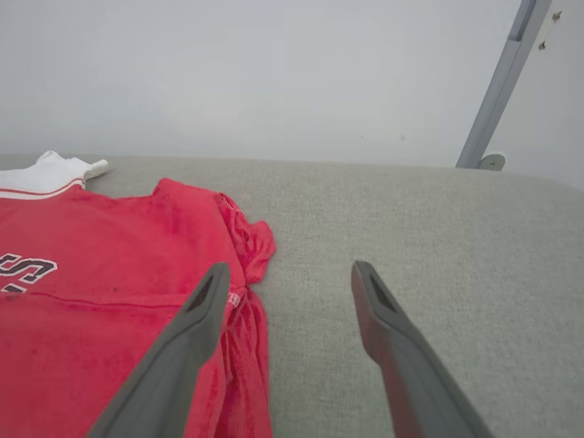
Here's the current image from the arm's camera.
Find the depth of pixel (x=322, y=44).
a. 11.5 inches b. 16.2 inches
b

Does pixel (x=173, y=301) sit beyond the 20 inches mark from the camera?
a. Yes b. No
b

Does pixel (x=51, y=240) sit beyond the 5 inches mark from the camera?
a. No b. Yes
b

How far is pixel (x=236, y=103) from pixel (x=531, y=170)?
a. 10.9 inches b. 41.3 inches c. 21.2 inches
c

